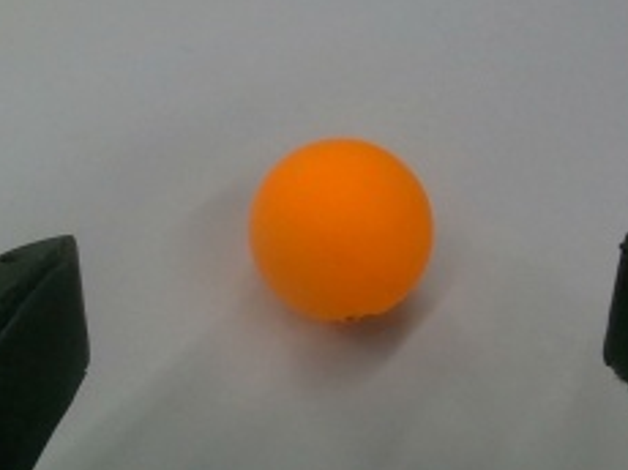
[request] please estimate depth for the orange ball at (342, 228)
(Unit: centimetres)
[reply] Close to 11.6cm.
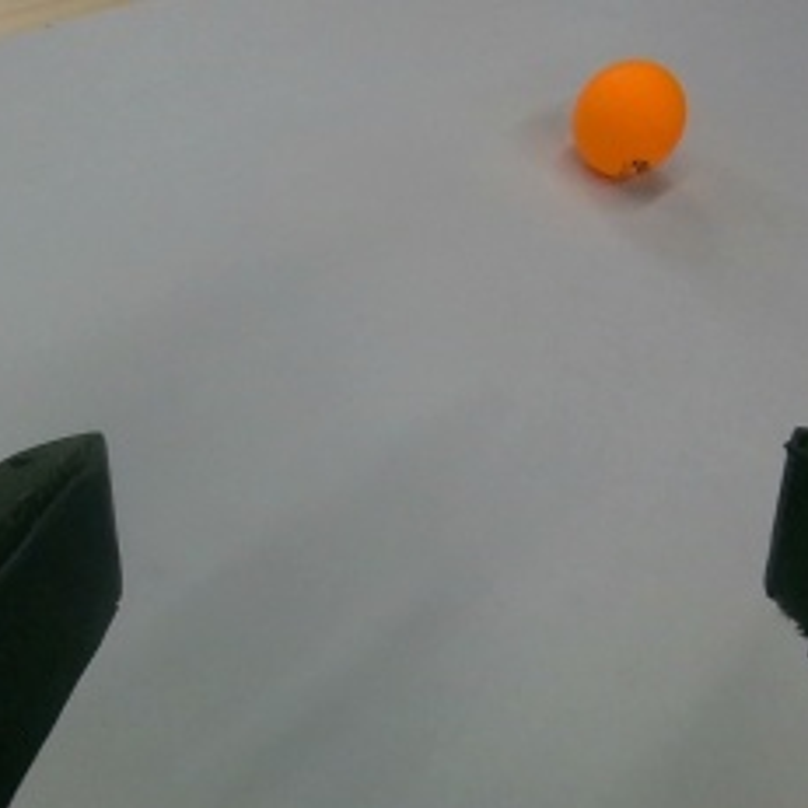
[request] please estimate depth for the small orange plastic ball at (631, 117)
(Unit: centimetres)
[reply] Close to 26.4cm.
